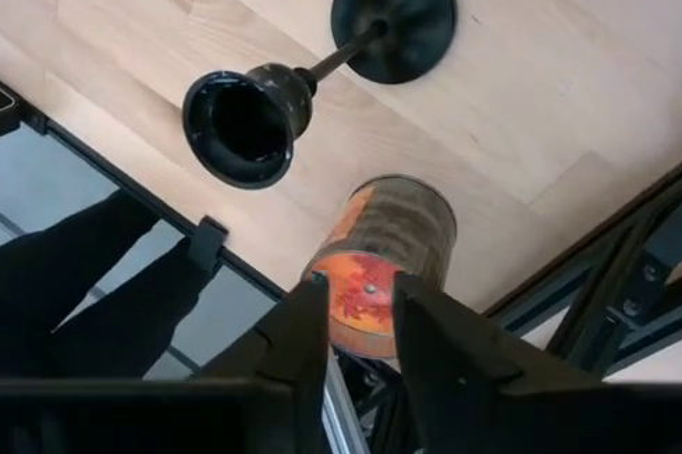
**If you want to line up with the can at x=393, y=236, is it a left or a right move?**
right

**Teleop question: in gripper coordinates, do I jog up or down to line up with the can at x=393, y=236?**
down

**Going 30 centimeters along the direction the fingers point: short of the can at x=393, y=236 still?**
no

